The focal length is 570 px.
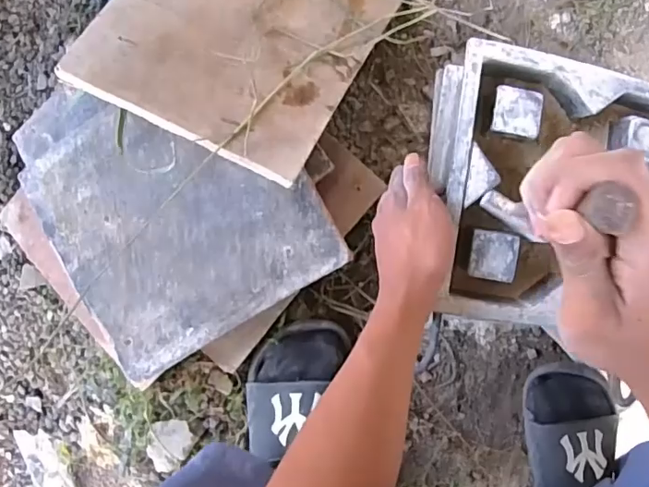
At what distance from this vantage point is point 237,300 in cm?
51.9

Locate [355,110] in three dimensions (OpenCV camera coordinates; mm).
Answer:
(29, -137, 573)

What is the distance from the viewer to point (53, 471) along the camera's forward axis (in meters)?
0.604

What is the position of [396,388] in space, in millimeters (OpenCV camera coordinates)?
(47, 97, 369)

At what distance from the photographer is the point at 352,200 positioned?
0.559 m

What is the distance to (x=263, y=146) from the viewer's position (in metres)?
0.461

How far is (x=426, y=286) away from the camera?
1.370 feet

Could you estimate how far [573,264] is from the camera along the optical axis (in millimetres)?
230

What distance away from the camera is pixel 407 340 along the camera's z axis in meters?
0.392

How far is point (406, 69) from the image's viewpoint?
22.53 inches

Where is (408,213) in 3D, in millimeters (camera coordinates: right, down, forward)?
(64, -24, 434)

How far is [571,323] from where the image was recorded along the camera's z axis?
243 mm
